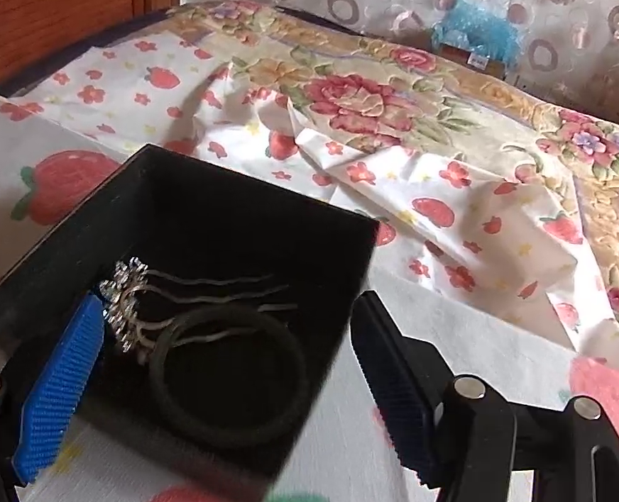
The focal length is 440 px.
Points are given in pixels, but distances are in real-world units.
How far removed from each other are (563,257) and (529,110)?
2.208 ft

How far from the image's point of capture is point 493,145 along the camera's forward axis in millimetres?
920

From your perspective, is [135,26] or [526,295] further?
[135,26]

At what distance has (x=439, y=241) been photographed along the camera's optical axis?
0.66 meters

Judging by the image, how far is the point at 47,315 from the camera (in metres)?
0.17

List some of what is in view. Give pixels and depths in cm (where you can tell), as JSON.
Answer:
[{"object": "black box", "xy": [230, 208], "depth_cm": 21.5}, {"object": "green bangle", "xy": [230, 367]}]

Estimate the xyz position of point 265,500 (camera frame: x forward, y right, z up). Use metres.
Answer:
(0.160, -0.013, -0.104)

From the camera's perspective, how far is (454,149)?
2.897 feet

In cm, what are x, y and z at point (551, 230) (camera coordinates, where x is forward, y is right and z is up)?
(60.4, 37.7, 1.9)

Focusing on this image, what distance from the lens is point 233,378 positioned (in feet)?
0.59

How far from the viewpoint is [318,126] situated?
0.85 meters

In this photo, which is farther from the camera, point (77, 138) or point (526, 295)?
point (526, 295)

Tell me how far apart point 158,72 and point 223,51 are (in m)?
0.22

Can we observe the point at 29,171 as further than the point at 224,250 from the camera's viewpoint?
Yes

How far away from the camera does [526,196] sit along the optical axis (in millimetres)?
680

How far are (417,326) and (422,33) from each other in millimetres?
1843

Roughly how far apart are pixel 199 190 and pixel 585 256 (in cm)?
57.2

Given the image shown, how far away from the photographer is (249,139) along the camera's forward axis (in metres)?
0.72
